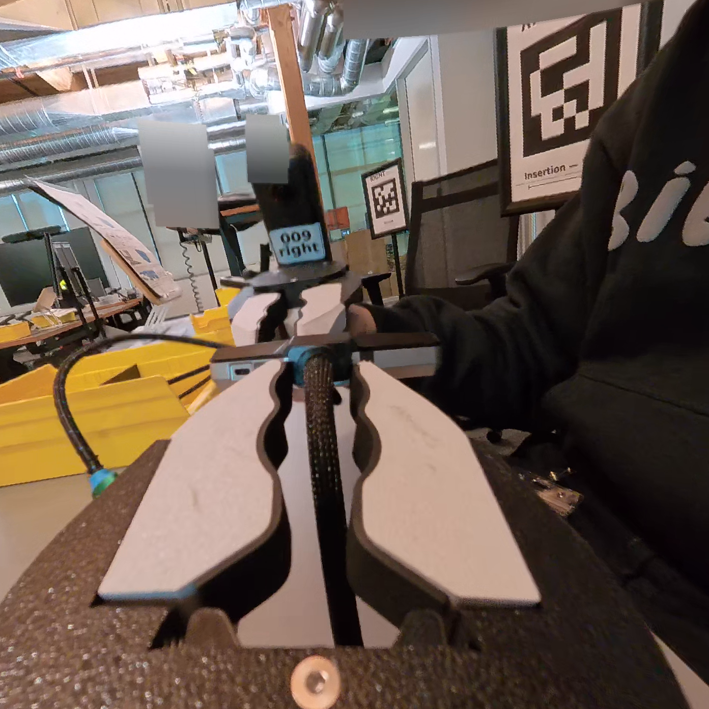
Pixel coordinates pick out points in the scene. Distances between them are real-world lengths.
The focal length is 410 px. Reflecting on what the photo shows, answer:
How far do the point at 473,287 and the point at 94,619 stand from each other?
4.943 feet

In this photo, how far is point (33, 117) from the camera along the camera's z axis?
15.460ft

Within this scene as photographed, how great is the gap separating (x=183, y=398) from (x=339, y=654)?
634 millimetres

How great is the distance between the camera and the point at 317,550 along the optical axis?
0.882 feet

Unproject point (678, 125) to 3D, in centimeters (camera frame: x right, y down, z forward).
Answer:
(20.4, -14.1, 30.4)

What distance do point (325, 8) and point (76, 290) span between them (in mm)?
2673

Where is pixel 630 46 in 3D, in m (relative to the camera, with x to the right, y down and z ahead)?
(0.348, -0.386, 0.619)

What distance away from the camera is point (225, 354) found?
170 mm

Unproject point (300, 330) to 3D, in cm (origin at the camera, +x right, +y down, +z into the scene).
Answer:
(-3.2, -1.1, 22.5)

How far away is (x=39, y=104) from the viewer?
4659 millimetres

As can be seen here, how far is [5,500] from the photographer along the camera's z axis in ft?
1.338

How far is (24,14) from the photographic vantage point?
2.865 m

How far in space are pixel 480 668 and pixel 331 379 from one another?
0.088m

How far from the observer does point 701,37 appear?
298 mm

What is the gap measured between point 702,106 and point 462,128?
4158 millimetres

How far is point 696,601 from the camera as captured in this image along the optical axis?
255 millimetres

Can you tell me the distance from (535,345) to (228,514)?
39.9cm

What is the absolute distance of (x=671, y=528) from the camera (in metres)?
0.261
